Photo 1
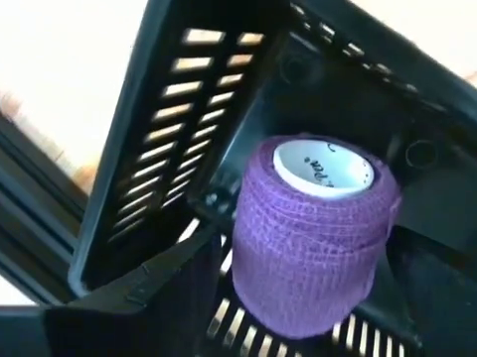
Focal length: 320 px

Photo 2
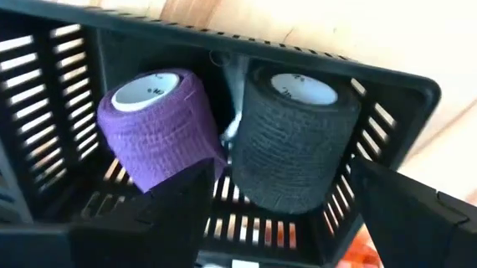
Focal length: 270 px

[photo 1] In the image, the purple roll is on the right.
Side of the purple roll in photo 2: left.
